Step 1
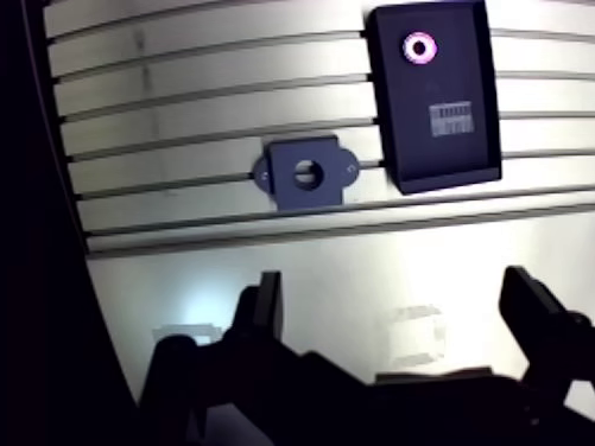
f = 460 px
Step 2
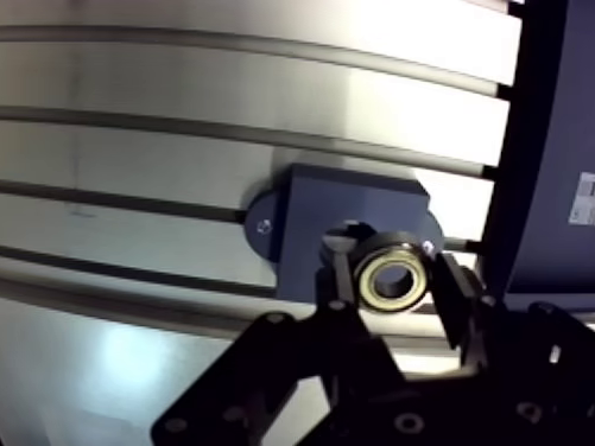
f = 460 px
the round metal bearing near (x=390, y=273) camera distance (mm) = 183
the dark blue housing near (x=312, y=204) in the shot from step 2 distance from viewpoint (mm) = 237
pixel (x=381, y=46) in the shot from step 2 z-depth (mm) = 226
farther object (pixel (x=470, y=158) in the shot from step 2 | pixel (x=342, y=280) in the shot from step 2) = pixel (x=470, y=158) in the shot from step 2
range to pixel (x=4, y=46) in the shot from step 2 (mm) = 219
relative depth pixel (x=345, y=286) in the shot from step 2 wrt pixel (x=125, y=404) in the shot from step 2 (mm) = -167
